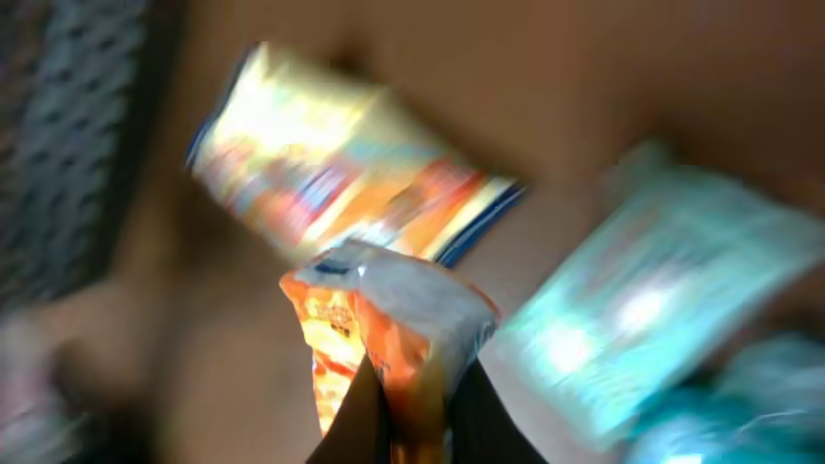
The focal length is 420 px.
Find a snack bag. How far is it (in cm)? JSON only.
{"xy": [316, 160], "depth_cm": 26.6}
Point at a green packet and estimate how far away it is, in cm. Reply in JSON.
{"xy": [700, 246], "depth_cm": 17.2}
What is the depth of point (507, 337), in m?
0.243
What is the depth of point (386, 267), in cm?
10.3
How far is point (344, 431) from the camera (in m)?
0.063
